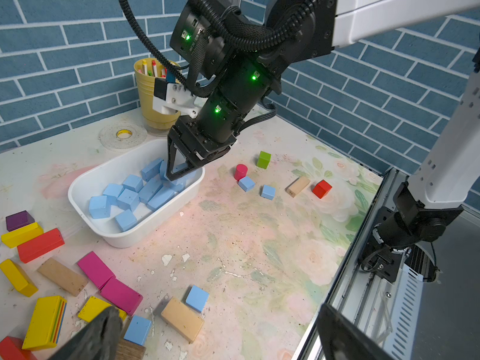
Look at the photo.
Along the camera's viewing axis, the red peg located at (240, 168) is 50.1 cm out.
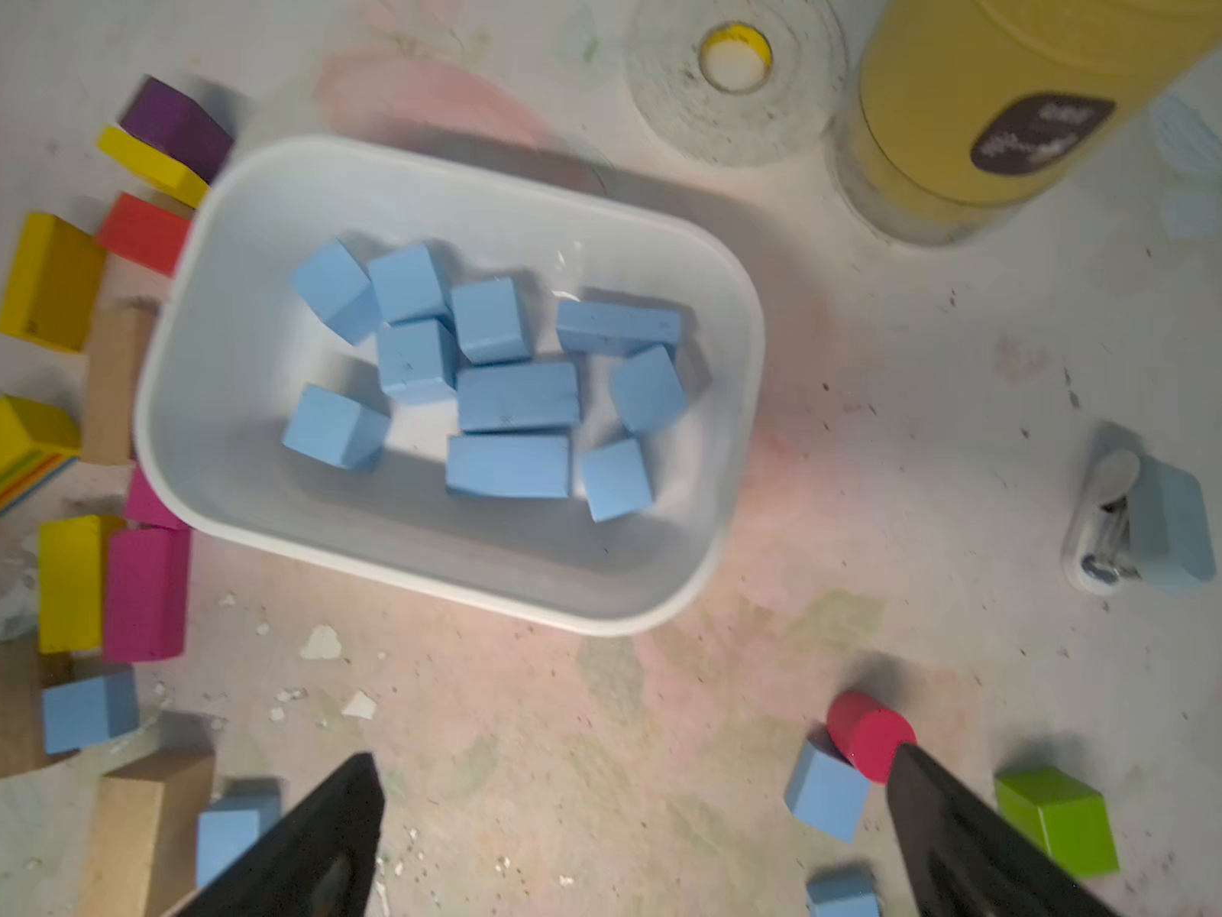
Along the camera's viewing axis, the blue brick located at (648, 393) is 24.5 cm out.
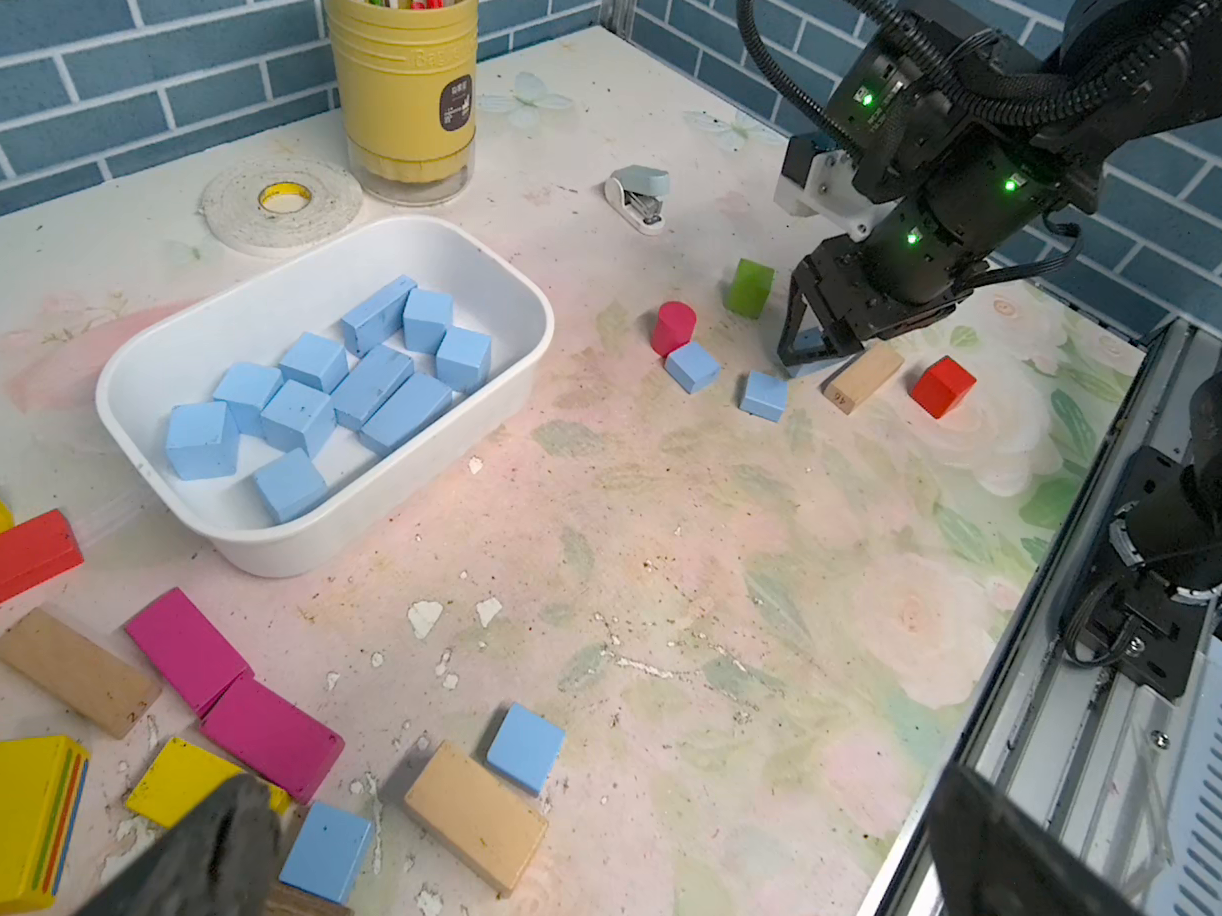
Along the camera's viewing axis, the tan wooden block located at (462, 801) is 29.5 cm out.
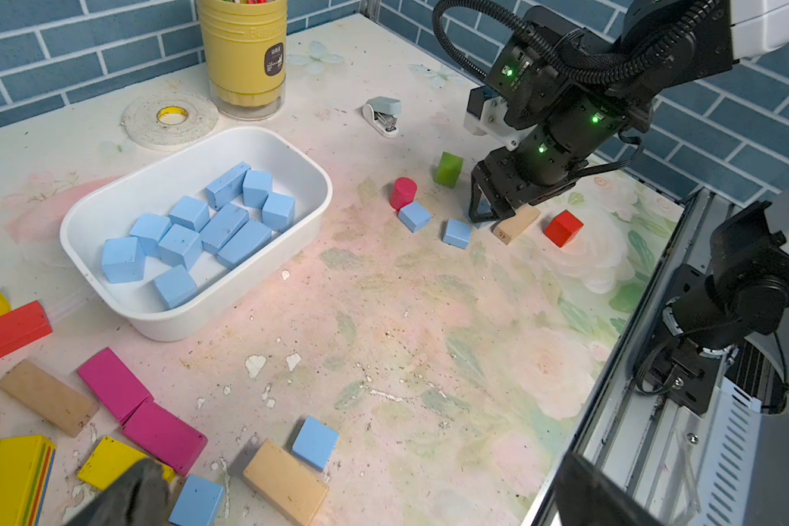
Along the camera's viewing axis, the magenta block located at (103, 373) is 33.4 cm out.
